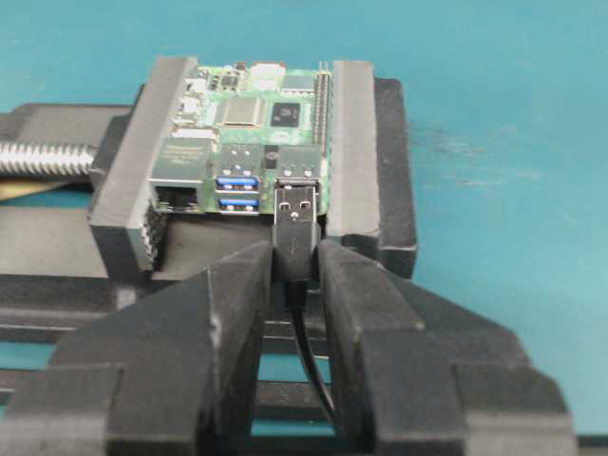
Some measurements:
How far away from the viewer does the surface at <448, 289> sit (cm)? 24.5 cm.
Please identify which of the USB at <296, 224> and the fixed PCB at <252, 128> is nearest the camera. The USB.
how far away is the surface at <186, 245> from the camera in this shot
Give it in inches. 8.7 in.
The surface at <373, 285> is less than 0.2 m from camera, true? Yep.
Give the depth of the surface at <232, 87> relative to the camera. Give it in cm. 24.5 cm.
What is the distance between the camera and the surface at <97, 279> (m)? 0.212 m.
